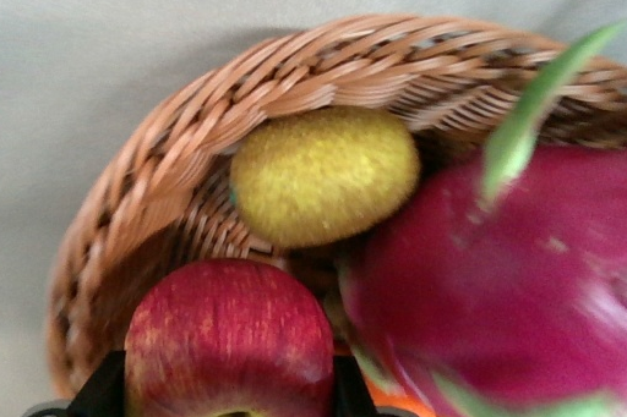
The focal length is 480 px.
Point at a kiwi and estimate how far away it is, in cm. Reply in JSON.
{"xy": [325, 175], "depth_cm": 15.0}
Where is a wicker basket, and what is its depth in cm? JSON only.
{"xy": [232, 97], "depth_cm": 14.0}
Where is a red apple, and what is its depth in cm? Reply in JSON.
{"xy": [227, 367], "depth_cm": 13.0}
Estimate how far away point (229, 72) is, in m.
0.14
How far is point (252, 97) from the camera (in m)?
0.14
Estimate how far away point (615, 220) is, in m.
0.13
